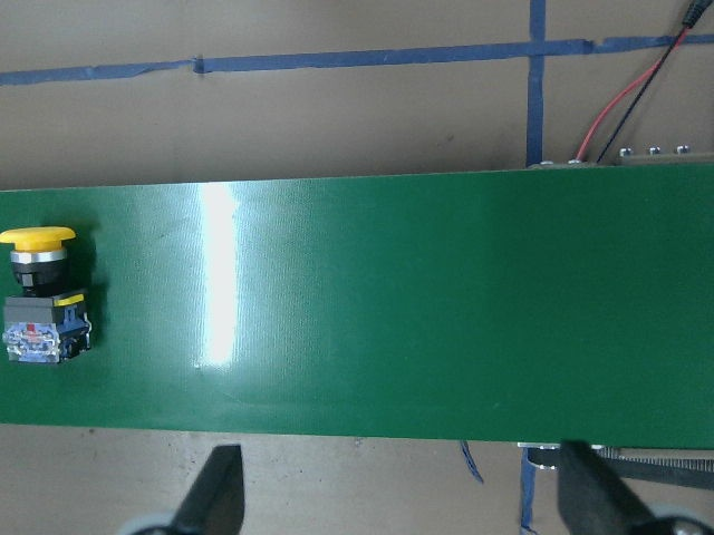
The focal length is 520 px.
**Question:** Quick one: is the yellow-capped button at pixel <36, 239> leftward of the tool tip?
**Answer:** Yes

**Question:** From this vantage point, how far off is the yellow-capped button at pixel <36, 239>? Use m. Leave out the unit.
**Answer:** 0.30

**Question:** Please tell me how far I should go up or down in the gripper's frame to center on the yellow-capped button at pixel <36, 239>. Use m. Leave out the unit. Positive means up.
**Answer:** 0.06

